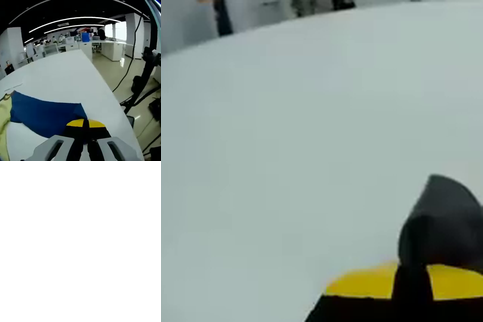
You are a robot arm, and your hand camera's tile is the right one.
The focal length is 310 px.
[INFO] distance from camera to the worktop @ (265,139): 35.8cm
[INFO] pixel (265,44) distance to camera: 77.9cm
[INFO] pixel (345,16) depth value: 83.8cm
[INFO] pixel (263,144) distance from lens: 35.0cm
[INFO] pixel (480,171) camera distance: 22.1cm
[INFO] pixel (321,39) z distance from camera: 67.3cm
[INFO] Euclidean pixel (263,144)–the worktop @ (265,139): 1.0cm
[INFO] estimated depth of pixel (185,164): 36.5cm
